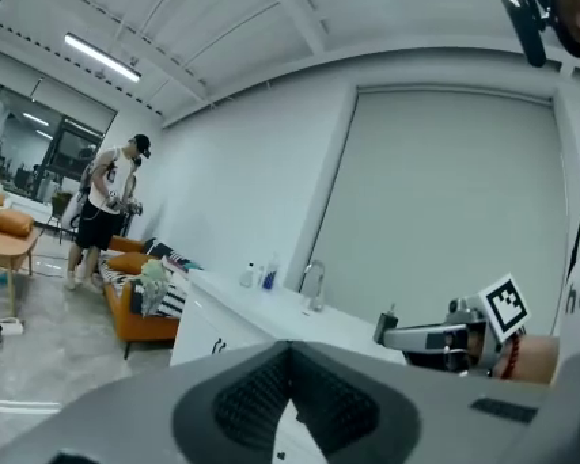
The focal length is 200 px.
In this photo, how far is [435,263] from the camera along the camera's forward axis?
0.98 m

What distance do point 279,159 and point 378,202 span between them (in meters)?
0.81

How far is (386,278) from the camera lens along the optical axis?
1105mm

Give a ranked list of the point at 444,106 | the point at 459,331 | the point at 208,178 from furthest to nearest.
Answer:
the point at 208,178
the point at 444,106
the point at 459,331

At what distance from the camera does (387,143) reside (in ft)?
4.30

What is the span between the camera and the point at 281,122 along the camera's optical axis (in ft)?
5.53

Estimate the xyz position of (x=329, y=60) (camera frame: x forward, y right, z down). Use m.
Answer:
(1.445, 0.329, -1.468)

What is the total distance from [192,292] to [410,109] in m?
1.88

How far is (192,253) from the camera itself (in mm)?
1860

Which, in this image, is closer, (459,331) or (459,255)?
(459,331)

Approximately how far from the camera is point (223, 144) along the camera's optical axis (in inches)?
82.99

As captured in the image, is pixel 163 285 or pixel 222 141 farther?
pixel 222 141

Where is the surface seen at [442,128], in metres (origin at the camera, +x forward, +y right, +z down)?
(1.119, 1.024, -0.716)

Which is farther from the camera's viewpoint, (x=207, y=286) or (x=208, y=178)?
(x=208, y=178)

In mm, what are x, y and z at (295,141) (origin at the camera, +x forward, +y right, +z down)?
(1524, 41, -704)

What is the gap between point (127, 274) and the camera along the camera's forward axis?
58.73 inches

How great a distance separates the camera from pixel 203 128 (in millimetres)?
2574

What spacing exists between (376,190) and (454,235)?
0.55 meters

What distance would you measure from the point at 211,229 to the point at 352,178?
4.138ft

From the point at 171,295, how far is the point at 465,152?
82.91 inches

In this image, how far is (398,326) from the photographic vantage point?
3.260 ft

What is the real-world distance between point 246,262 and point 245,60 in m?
2.19

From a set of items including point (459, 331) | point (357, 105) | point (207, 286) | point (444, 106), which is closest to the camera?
point (459, 331)
